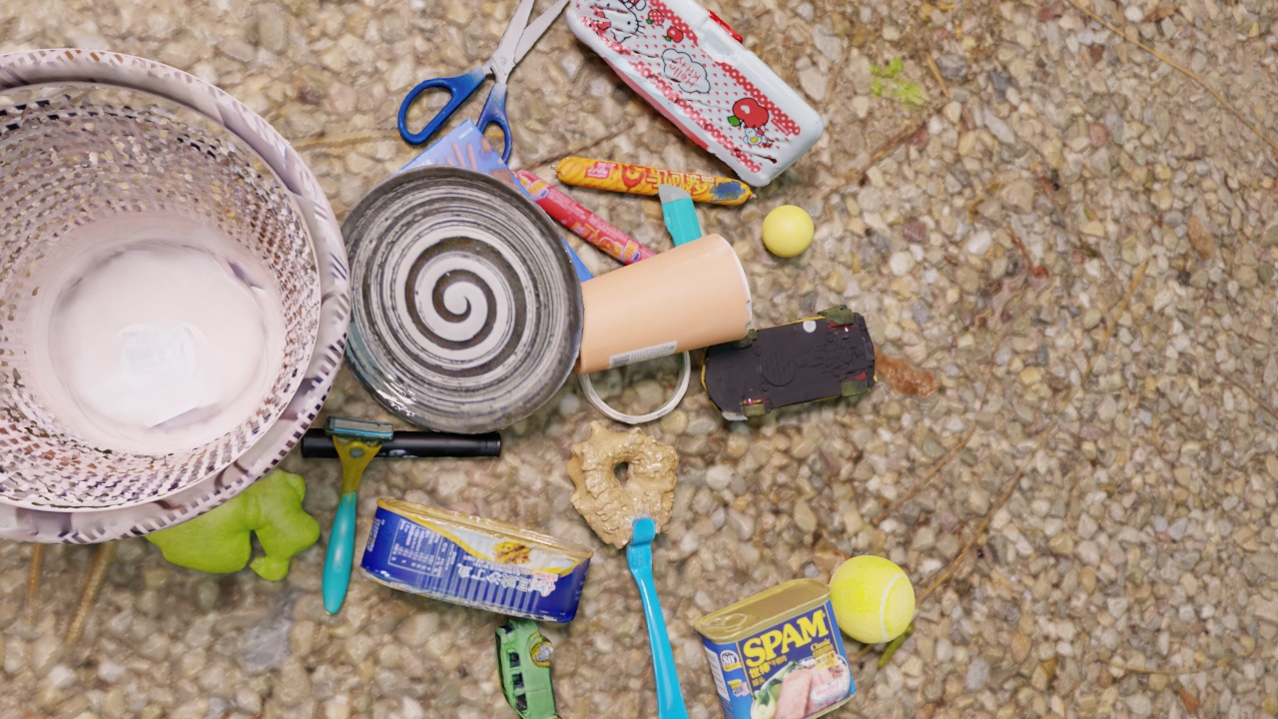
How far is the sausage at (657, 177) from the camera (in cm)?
69.4
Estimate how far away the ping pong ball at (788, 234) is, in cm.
71.4
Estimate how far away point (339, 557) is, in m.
0.585
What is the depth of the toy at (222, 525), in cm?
58.0
